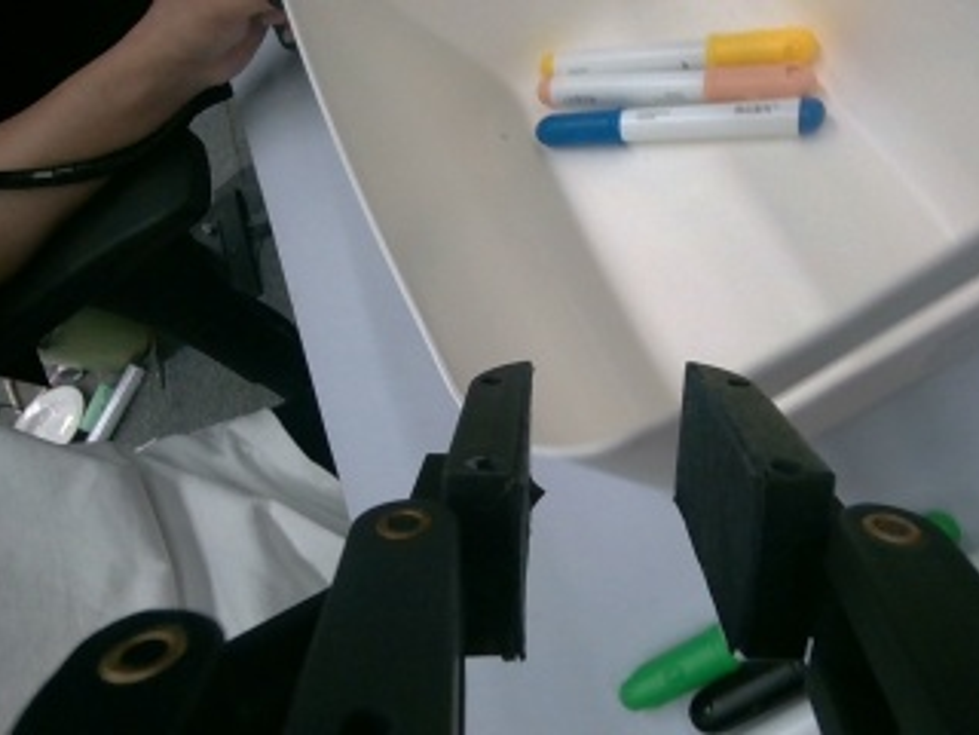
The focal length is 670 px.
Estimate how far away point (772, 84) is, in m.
0.287
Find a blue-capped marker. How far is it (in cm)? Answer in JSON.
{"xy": [778, 117], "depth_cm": 28.2}
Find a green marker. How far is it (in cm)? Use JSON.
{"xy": [696, 663], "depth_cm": 24.9}
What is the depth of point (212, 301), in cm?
54.9
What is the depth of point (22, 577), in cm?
37.3
